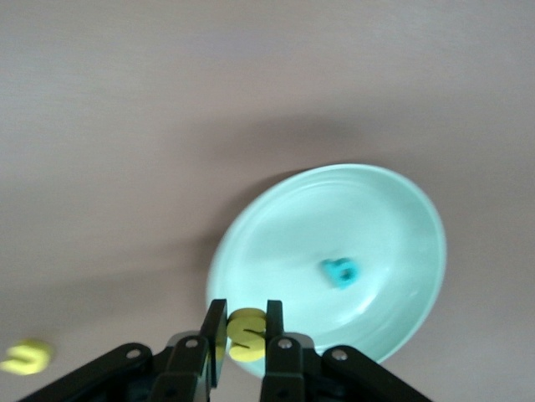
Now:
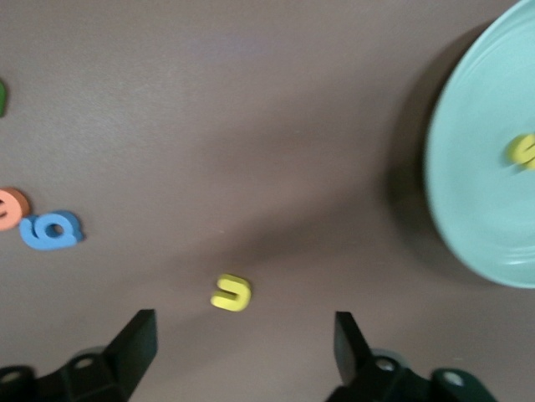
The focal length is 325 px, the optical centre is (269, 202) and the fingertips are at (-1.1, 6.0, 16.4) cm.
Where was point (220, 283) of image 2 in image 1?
[15, 350]
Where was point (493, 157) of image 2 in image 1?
[304, 269]
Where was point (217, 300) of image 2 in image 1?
[9, 365]
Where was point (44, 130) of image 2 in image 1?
out of view
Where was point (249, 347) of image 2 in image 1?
out of view
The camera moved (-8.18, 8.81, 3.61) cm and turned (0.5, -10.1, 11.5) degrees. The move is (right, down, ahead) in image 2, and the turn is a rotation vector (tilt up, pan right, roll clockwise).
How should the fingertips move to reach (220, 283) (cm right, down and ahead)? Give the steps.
Match in image 1: (15, 350)
Lens distortion: small
Without the rotation = (15, 350) rotated by (-0.5, 10.1, -11.5) degrees = (126, 376)
Shift in x = 126 - 220 = -94 px
Pixels from centre = 126 - 269 = -143 px
Depth = (focal length * move right - pixels from centre * move ahead) / shift = (325 * (-8.18) - (-143) * 3.61) / (-94) = (-2658.5 - (-516.23)) / (-94) = -2142.27 / (-94) = 22.8 cm
Right of the camera = (x - centre x) * depth / focal length = (220 - 269) * 22.8 / 325 = -3.4 cm
Down from the camera = (y - centre y) * depth / focal length = (283 - 202) * 22.8 / 325 = 5.7 cm
Offset = (right, down, depth) - fingertips = (-3.4, 5.7, 22.8) - (-1.1, 6.0, 16.4) = (-2.3, -0.3, 6.4) cm
Between the fingers? no
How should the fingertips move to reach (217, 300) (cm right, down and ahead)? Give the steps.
Match in image 1: (9, 365)
Lens distortion: small
Without the rotation = (9, 365) rotated by (-0.5, 10.1, -11.5) degrees = (123, 390)
Shift in x = 123 - 217 = -94 px
Pixels from centre = 123 - 269 = -146 px
Depth = (focal length * move right - pixels from centre * move ahead) / shift = (325 * (-8.18) - (-146) * 3.61) / (-94) = (-2658.5 - (-527.06)) / (-94) = -2131.44 / (-94) = 22.7 cm
Right of the camera = (x - centre x) * depth / focal length = (217 - 269) * 22.7 / 325 = -3.6 cm
Down from the camera = (y - centre y) * depth / focal length = (300 - 202) * 22.7 / 325 = 6.8 cm
Offset = (right, down, depth) - fingertips = (-3.6, 6.8, 22.7) - (-1.1, 6.0, 16.4) = (-2.5, 0.8, 6.3) cm
Between the fingers? no
